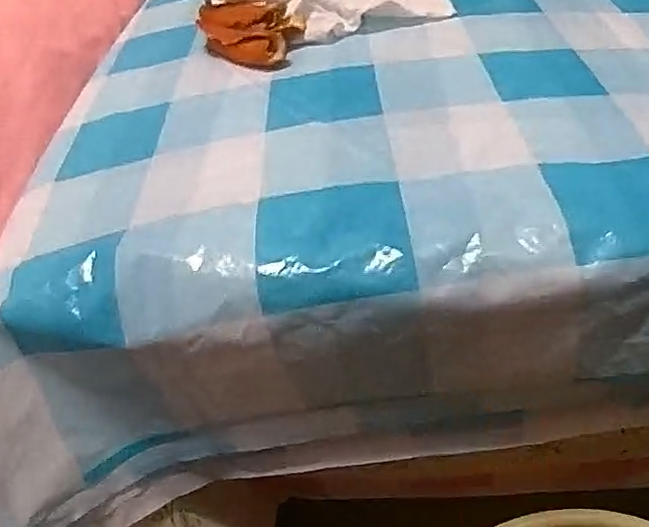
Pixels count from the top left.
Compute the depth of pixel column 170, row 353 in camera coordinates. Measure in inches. 9.0
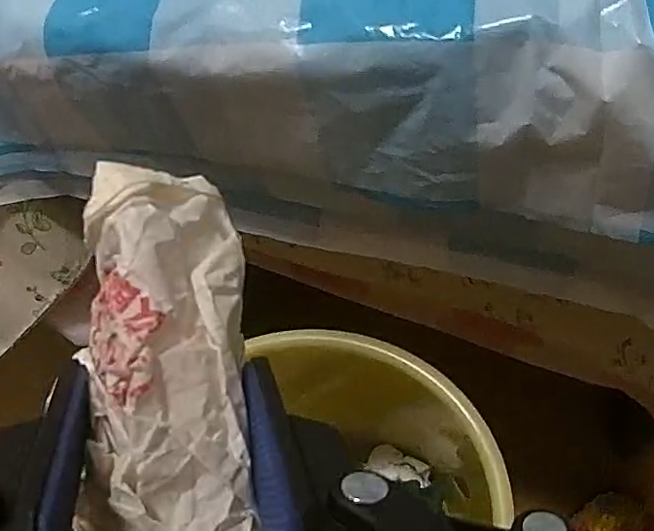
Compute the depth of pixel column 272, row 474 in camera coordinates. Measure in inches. 3.5
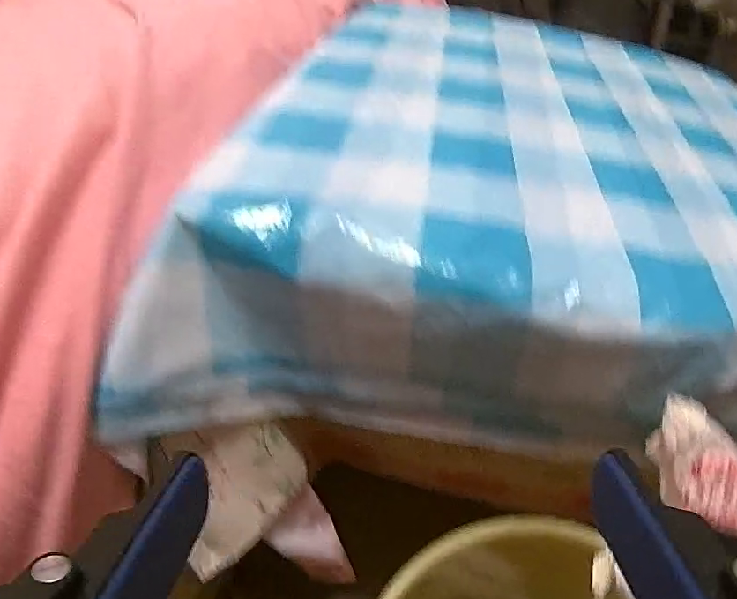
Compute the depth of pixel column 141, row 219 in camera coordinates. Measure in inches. 11.2
